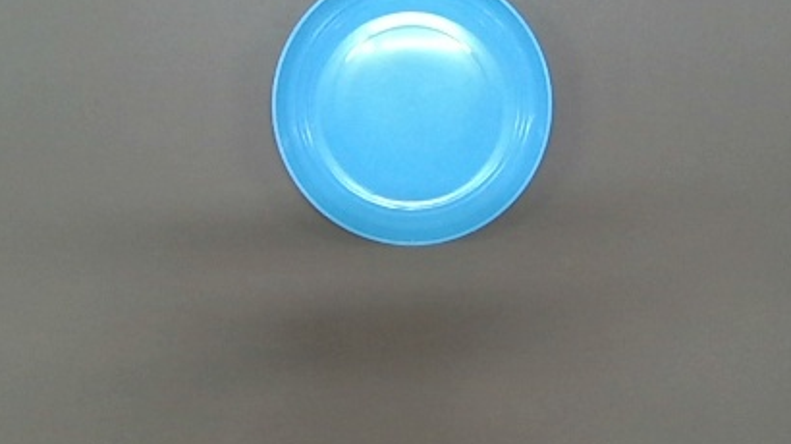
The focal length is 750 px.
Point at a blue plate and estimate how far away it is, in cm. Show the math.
Location: (411, 107)
Opposite edges: (271, 106), (552, 106)
Apparent span = 552 - 271 = 281 px
Actual span: about 19.9 cm
Depth = focal length * actual span / apparent span = 750 * 19.9 / 281 = 53.1 cm
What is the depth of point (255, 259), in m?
0.57
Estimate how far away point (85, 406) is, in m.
0.58
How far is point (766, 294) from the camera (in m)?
0.58
